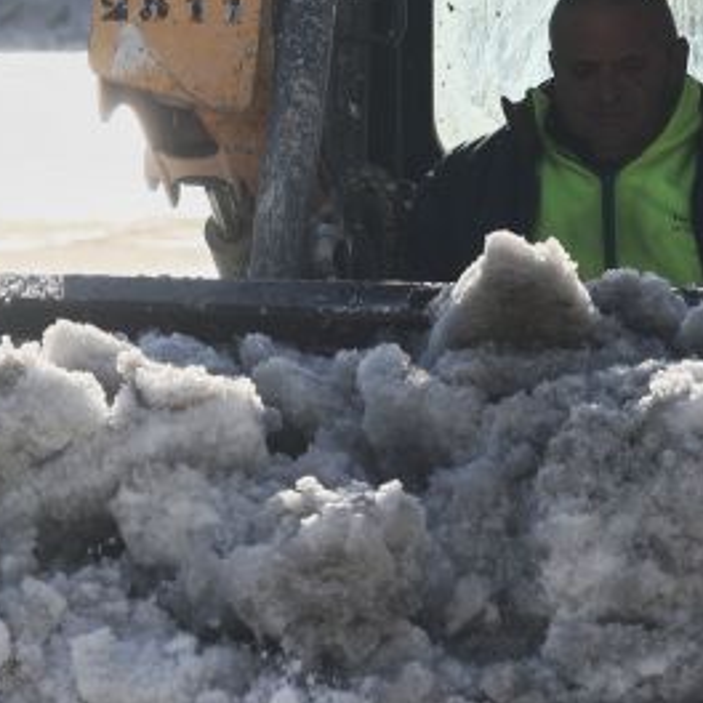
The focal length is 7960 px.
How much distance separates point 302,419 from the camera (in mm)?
8660

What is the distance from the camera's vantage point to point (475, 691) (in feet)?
26.8

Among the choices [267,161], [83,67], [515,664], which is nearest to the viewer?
[515,664]

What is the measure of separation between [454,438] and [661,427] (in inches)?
12.4

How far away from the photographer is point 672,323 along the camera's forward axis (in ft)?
29.0

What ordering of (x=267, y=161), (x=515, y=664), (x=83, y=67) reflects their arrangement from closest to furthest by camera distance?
1. (x=515, y=664)
2. (x=267, y=161)
3. (x=83, y=67)

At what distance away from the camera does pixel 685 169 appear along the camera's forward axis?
1215 centimetres

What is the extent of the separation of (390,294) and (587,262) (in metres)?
2.81

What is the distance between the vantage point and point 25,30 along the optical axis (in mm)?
53086

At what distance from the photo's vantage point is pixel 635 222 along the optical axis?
12.1 m

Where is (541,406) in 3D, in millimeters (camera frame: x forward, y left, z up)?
(8499, -203, -58)

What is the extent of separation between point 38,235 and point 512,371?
21586 millimetres

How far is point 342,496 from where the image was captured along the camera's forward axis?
324 inches

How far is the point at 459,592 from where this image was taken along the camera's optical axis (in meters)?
8.24

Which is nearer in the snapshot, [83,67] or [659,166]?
[659,166]

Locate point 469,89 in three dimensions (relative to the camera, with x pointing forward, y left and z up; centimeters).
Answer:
(1369, -20, 45)

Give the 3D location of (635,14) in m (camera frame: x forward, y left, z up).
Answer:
(12.14, -0.43, 0.51)

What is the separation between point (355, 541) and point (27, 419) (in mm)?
444

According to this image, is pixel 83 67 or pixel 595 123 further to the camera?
pixel 83 67

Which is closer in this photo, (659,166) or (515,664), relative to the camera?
(515,664)

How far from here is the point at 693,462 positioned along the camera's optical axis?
8.18 metres

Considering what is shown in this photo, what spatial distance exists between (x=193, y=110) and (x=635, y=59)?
72cm

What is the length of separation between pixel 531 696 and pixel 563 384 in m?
0.51
